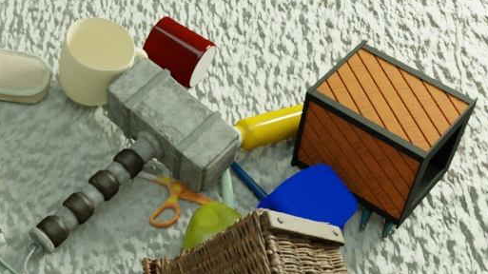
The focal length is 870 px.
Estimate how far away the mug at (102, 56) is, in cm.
119.5
